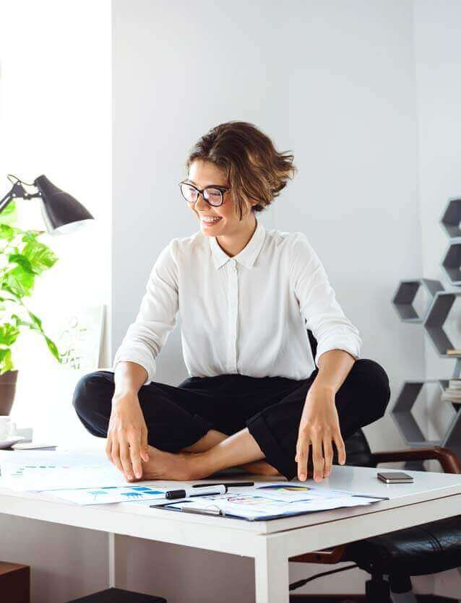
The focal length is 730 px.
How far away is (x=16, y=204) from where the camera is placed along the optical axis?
2.72 meters

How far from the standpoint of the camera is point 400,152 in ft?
9.96

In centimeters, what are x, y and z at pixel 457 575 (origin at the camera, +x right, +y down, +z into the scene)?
(81, 98, 262)

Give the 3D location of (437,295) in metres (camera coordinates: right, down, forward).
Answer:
(0.79, -0.02, 2.80)

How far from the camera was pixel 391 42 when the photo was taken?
10.0 feet

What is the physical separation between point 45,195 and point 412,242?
1.55 metres

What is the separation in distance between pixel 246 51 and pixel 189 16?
0.78 feet

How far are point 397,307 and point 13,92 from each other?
5.67 ft

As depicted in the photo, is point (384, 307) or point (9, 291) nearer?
point (9, 291)

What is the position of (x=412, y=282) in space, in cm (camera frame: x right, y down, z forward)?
(72, -7, 291)

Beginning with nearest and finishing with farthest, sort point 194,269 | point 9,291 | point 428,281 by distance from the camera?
point 194,269, point 9,291, point 428,281

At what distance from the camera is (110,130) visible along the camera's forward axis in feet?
8.29

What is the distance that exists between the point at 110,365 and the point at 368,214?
3.95 feet

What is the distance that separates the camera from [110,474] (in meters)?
1.51

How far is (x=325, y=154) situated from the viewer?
2893mm

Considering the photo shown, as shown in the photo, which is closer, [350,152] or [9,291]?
[9,291]

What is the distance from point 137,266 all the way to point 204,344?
73cm

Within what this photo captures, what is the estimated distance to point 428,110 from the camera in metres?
3.07

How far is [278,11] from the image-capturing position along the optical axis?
2785 mm

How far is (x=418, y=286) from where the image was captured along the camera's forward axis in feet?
9.67

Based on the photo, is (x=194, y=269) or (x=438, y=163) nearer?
(x=194, y=269)

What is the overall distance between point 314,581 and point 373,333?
95cm

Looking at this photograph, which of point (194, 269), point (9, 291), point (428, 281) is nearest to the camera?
point (194, 269)
